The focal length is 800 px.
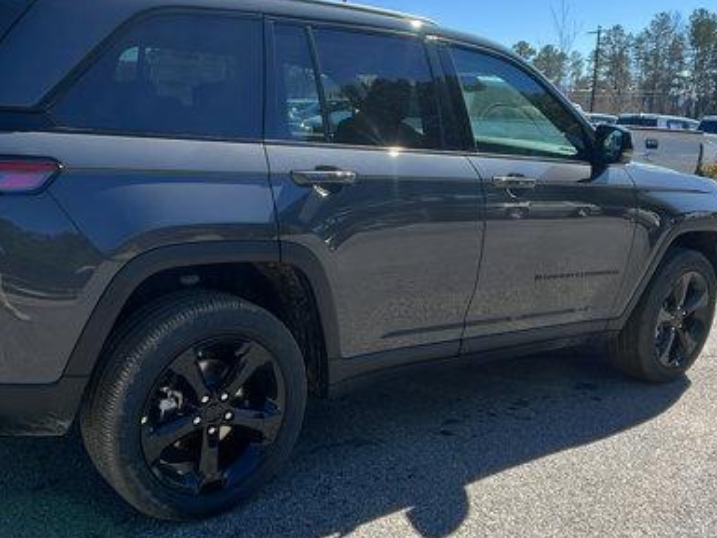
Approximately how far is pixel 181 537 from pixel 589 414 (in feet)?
7.62

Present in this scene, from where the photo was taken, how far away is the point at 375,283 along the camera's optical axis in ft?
10.2

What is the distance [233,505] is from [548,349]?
6.08ft

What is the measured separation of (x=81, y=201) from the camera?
7.63 ft

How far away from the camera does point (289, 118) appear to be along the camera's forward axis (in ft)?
9.52

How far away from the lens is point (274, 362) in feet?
9.57

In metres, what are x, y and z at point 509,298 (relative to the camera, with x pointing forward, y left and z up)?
(3.71, -0.67, -0.13)

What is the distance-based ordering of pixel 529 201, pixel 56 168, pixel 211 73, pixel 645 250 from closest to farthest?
pixel 56 168 < pixel 211 73 < pixel 529 201 < pixel 645 250

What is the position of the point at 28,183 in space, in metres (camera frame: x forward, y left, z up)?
(2.26, 0.97, 0.25)

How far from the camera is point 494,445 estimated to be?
12.3 feet

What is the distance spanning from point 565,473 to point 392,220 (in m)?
1.35

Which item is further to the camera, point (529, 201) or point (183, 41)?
point (529, 201)

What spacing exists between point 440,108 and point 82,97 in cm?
160

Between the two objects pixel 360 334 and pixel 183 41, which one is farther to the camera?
pixel 360 334

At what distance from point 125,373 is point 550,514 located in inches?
67.1

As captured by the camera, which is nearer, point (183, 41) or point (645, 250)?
point (183, 41)

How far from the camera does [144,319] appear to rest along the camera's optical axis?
259 cm

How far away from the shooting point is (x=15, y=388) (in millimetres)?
2378

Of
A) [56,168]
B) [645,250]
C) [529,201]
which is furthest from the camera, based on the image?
[645,250]

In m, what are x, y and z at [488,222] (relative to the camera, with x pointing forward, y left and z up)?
(3.46, -0.54, 0.20)

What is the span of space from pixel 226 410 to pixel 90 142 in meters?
1.07

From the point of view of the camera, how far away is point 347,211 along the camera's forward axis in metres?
2.94

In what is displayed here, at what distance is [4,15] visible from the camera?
2.38 meters
